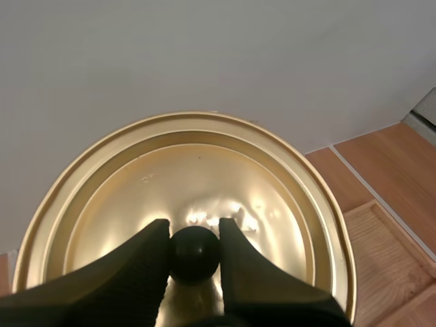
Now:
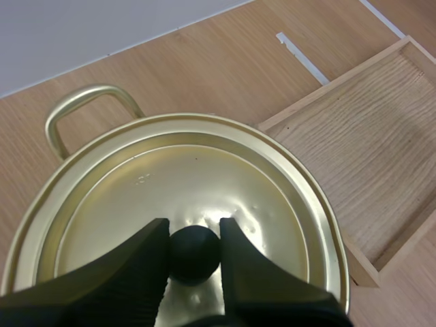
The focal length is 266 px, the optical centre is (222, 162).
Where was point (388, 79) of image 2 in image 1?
[359, 227]
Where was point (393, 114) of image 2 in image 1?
[359, 253]
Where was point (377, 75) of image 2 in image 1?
[351, 224]
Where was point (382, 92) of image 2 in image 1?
[353, 237]
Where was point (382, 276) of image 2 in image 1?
out of view
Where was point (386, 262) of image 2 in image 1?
out of view
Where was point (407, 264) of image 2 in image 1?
out of view
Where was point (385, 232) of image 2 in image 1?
out of view
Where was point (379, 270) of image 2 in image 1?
out of view
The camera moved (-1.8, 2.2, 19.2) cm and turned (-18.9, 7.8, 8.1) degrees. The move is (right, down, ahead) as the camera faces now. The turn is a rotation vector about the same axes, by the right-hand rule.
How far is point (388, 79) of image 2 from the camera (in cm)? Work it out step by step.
Match in image 1: (359, 227)
Lens distortion: small
Without the rotation = (359, 227) rotated by (18.9, -7.8, -8.1) degrees = (315, 121)
Parallax in x = 315 − 388 = -73 px
Pixels from centre = 315 − 222 = 93 px
Depth = (focal length × move right − pixels from centre × move ahead) / parallax = (266 × (-1.8) − 93 × 19.2) / (-73) = (-478.8 − 1785.6) / (-73) = -2264.4 / (-73) = 31.0 cm
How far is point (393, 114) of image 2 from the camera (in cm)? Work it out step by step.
Match in image 1: (359, 253)
Lens distortion: small
Without the rotation = (359, 253) rotated by (18.9, -7.8, -8.1) degrees = (315, 144)
Parallax in x = 315 − 393 = -78 px
Pixels from centre = 315 − 222 = 93 px
Depth = (focal length × move right − pixels from centre × move ahead) / parallax = (266 × (-1.8) − 93 × 19.2) / (-78) = (-478.8 − 1785.6) / (-78) = -2264.4 / (-78) = 29.0 cm
